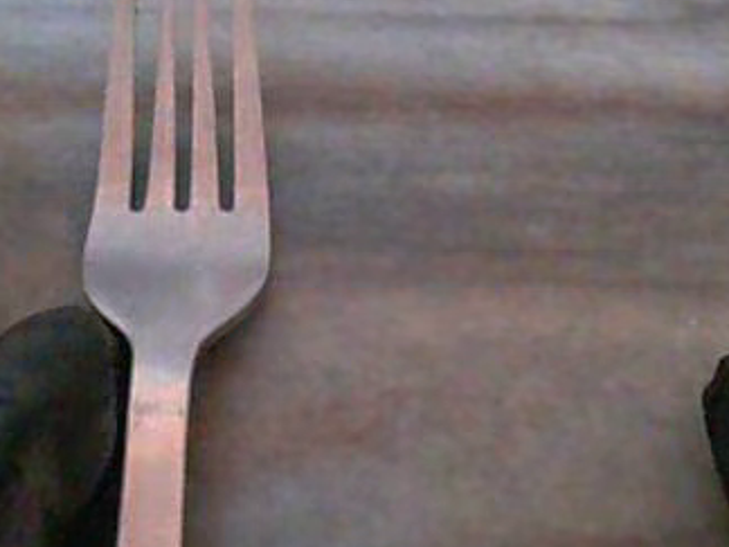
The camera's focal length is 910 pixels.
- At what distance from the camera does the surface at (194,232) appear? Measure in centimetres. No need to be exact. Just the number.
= 11
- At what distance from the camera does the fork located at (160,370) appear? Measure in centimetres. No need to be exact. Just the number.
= 10
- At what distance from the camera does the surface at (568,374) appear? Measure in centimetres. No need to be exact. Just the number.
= 11
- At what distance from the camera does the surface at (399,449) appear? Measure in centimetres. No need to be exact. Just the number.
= 10
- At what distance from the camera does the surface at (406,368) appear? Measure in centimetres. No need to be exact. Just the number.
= 11
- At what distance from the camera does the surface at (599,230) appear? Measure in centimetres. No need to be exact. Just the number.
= 12
